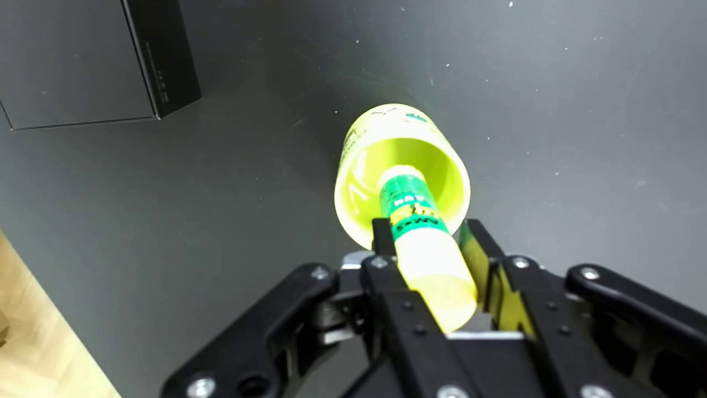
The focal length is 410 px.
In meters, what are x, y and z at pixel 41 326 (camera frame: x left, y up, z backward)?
(1.043, -0.419, -1.349)

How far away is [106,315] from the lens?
42.8 centimetres

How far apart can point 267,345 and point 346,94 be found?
10.40 inches

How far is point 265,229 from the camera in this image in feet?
1.25

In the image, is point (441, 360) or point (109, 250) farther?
point (109, 250)

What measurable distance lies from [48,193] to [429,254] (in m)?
0.38

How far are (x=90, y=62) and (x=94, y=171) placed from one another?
0.477ft

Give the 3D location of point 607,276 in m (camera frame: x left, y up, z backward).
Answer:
(-0.073, -0.022, -0.117)

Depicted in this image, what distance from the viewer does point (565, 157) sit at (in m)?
0.34

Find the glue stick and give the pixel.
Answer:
[420, 249]

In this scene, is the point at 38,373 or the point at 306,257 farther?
the point at 38,373

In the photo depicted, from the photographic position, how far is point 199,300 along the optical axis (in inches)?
16.39

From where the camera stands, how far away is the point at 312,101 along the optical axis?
0.33 meters

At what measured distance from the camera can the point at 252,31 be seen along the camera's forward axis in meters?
0.31

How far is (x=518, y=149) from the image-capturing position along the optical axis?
342 millimetres

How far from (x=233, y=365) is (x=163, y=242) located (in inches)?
13.48

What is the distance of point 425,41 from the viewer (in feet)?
1.01

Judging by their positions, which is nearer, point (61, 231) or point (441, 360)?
point (441, 360)
